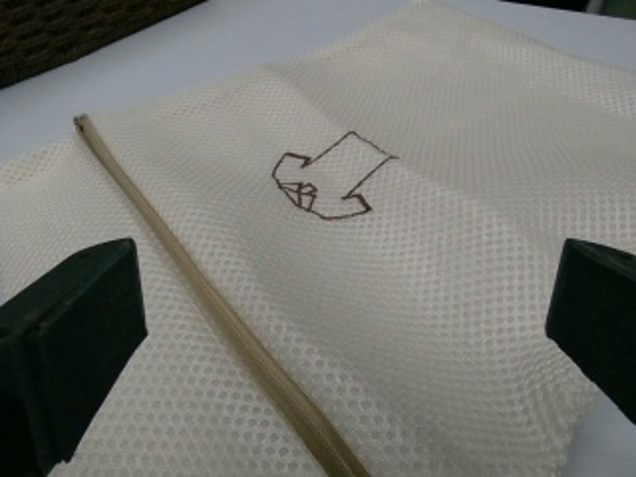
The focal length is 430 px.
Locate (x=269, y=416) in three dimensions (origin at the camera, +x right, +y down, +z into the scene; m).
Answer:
(-0.016, 0.058, 0.141)

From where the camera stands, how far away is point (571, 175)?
0.210m

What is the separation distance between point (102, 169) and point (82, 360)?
0.205 metres

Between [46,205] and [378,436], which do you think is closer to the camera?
[378,436]

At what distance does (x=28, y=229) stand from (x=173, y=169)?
0.080 metres

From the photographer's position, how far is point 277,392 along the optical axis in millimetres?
144

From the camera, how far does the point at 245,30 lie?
391 mm

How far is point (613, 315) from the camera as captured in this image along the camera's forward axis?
0.242ft

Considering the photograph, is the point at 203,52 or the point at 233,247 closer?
the point at 233,247

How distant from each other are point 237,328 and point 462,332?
8.2cm

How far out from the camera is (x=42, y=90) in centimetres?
33.0

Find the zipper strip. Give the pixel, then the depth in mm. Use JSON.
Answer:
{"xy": [213, 299], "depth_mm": 168}

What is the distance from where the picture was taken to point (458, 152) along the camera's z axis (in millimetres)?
232

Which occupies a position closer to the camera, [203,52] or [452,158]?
[452,158]

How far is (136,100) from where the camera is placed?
1.022ft

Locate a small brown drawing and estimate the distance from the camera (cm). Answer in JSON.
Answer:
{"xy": [328, 179], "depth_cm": 22.3}

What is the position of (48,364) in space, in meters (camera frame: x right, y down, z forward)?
(-0.040, 0.019, 0.062)

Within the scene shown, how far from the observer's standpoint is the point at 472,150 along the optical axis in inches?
9.18

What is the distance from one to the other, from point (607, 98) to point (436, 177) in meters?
0.142

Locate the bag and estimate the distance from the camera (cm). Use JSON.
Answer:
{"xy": [440, 259], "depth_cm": 17.9}
